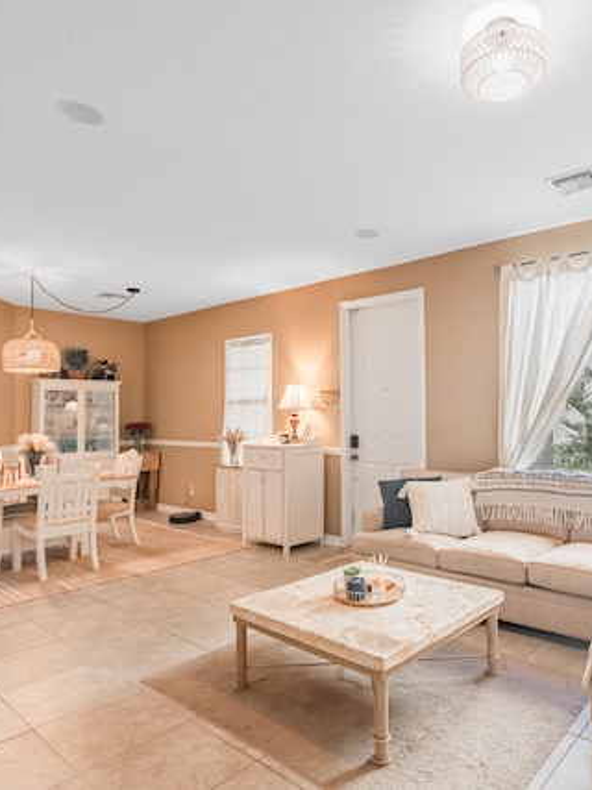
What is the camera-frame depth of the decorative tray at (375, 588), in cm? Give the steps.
Edges: (332, 590), (405, 590)
Real size parallel to the image plane ≈ 36.1 cm
Apparent size = 405 − 332 = 73 px
Focal length ≈ 530 px
Distance = focal length × real size ÷ apparent size = 530 × 36.1 ÷ 73 = 262.1 cm
